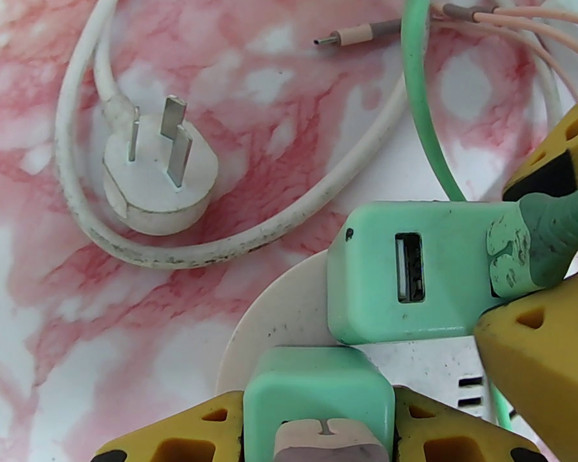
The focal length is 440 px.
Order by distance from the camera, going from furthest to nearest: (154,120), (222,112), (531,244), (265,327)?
1. (222,112)
2. (154,120)
3. (265,327)
4. (531,244)

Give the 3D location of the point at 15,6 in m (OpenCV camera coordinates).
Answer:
(-0.128, -0.098, 0.145)

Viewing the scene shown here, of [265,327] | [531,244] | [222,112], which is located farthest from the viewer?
[222,112]

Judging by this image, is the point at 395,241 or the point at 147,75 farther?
the point at 147,75

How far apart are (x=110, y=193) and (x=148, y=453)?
0.082m

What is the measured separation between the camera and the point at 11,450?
5.01 inches

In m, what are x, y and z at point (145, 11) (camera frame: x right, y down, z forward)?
(-0.059, -0.086, 0.151)

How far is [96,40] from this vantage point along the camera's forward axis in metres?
0.147

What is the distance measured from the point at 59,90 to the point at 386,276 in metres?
0.142

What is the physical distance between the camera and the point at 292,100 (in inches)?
6.00

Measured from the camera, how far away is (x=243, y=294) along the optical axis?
144 millimetres

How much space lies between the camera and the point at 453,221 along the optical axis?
0.076 meters

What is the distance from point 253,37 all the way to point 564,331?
14.6cm

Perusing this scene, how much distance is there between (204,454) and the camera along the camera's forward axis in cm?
7.4

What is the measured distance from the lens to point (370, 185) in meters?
0.152

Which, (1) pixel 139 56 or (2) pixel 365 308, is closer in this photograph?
(2) pixel 365 308

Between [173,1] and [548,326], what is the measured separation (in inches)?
6.60

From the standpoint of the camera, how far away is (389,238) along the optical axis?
7.5 cm

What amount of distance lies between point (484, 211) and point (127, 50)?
0.139m

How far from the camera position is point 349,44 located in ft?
0.511

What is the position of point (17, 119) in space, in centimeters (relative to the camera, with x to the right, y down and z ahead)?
(-10.8, -4.1, 14.1)

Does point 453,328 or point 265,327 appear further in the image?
point 265,327

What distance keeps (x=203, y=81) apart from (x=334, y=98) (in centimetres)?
4.9
